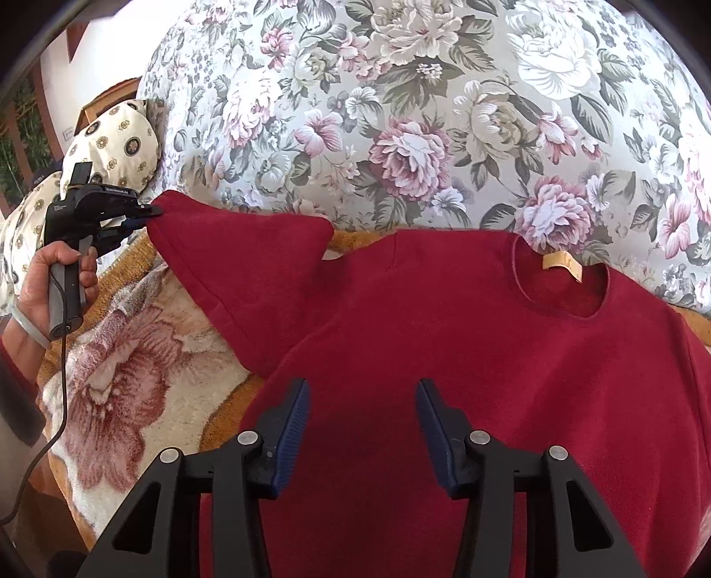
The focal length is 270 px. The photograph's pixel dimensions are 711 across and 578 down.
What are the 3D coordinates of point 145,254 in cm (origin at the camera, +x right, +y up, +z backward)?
(-37.5, 10.7, -37.0)

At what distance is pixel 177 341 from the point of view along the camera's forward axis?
225mm

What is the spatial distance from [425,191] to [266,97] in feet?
0.848

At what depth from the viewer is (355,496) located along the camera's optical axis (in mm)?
112

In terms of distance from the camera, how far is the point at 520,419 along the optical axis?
12.1 cm

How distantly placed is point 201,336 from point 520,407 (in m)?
0.257

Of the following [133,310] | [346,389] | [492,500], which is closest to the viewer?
[492,500]

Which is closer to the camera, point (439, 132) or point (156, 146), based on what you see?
point (439, 132)

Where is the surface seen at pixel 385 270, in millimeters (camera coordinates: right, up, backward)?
(23, 36, -220)

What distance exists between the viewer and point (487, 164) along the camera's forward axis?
20.2cm

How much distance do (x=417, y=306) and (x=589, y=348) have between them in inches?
5.14

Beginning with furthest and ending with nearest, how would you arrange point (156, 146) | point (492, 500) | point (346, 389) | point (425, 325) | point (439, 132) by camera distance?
point (156, 146) → point (439, 132) → point (425, 325) → point (346, 389) → point (492, 500)

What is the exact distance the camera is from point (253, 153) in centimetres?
30.5

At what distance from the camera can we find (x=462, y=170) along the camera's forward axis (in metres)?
0.215

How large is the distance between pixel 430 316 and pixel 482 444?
115mm

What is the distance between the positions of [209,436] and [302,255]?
0.150 meters

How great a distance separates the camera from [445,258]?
0.222 meters

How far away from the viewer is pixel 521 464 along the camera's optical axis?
2.50 inches

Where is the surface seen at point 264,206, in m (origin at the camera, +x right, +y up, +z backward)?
(-0.129, 0.151, -0.344)

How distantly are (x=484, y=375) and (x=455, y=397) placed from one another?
0.023m

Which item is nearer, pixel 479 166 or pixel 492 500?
pixel 492 500

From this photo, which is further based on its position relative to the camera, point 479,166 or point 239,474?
point 479,166

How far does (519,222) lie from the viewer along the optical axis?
21.7cm
